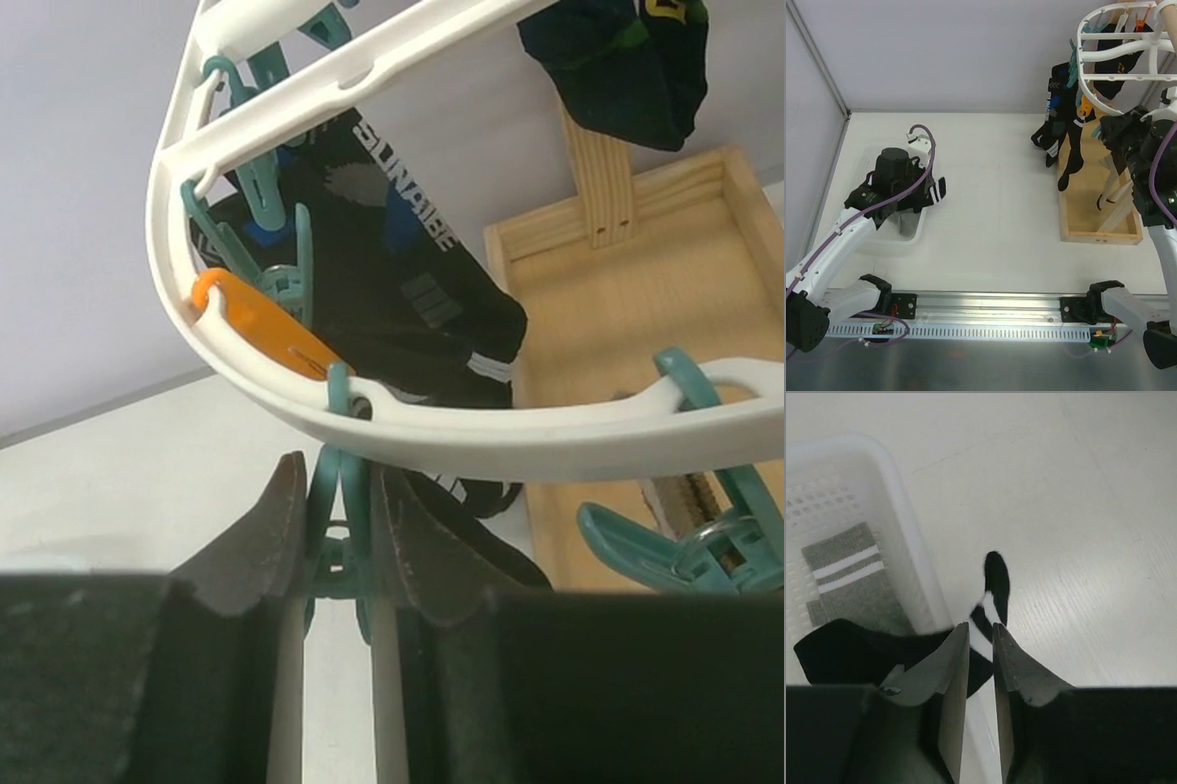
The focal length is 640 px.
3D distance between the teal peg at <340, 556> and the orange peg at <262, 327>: 7.6 cm.
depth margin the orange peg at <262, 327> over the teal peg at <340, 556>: 5.0 cm.
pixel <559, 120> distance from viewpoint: 60.9 cm.
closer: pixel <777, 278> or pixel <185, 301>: Pixel <185, 301>.
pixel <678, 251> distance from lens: 62.7 cm.
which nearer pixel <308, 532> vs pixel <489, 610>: Pixel <489, 610>.
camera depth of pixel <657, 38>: 43.0 cm.
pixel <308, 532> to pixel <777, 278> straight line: 56.5 cm.
